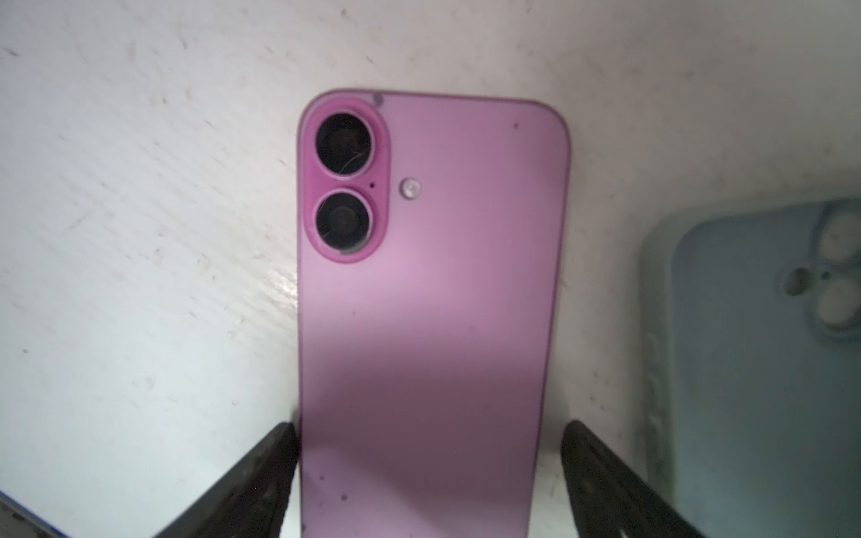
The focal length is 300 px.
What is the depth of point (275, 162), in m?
0.082
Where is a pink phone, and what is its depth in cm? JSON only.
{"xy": [435, 178], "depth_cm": 8.4}
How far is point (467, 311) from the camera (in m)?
0.090
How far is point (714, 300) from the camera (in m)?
0.088
